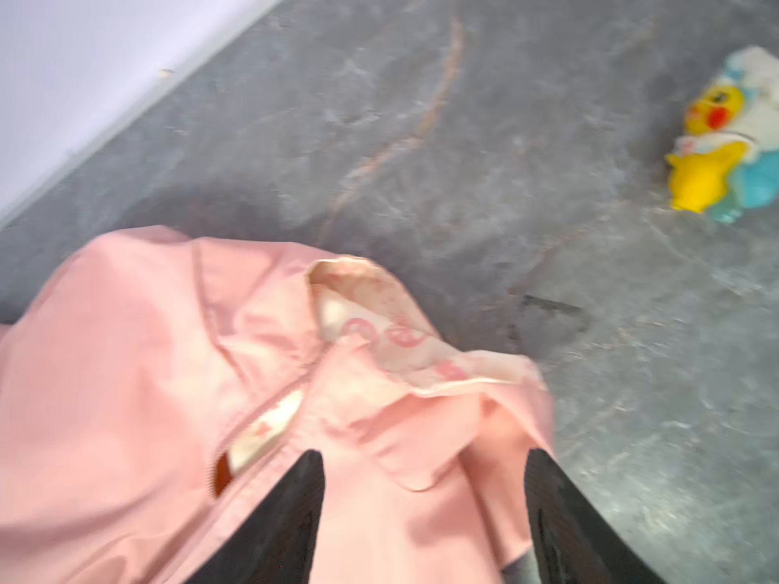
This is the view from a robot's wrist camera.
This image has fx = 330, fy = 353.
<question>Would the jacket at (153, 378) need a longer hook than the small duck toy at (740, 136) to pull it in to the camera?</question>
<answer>yes</answer>
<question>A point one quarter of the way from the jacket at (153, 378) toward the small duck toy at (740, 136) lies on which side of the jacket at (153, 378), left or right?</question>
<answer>right</answer>
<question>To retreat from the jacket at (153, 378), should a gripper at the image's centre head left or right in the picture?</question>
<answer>right</answer>
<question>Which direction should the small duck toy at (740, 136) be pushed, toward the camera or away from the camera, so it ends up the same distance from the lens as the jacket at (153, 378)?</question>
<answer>away from the camera</answer>
